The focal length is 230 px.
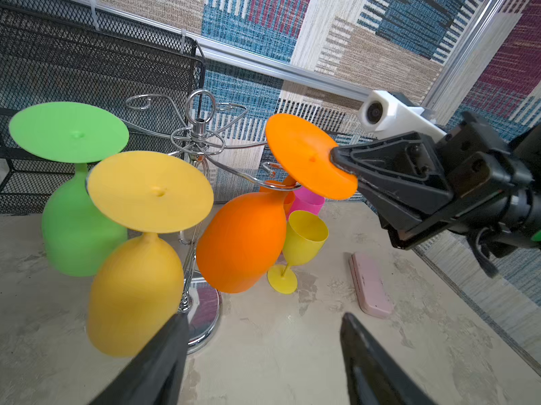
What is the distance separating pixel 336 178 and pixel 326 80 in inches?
19.15

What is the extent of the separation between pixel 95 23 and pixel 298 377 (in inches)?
25.00

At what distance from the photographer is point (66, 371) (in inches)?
12.34

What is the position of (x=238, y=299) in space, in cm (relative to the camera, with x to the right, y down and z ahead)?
(-6.8, 18.8, 47.2)

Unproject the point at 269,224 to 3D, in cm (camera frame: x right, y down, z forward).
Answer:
(-0.2, 1.7, 19.4)

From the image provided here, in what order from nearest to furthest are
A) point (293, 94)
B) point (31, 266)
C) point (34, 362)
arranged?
point (34, 362), point (31, 266), point (293, 94)

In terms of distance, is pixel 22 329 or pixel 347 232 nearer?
pixel 22 329

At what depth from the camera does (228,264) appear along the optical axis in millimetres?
205

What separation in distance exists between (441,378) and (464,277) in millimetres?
378

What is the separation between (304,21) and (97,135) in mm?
502

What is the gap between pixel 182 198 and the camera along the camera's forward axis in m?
0.152

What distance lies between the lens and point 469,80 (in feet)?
2.292

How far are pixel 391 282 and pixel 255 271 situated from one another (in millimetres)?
592

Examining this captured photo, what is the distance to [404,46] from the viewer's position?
628 millimetres

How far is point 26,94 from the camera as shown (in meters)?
0.384

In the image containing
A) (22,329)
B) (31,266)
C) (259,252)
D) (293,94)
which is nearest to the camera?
(259,252)

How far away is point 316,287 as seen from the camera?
22.10 inches

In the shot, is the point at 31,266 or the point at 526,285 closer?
the point at 31,266

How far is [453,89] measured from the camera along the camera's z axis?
735mm

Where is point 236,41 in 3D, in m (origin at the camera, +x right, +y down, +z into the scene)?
(-0.073, -0.320, 0.470)

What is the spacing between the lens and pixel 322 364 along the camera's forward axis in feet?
1.407

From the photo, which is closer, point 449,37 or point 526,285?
point 526,285

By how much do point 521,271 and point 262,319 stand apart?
0.709m
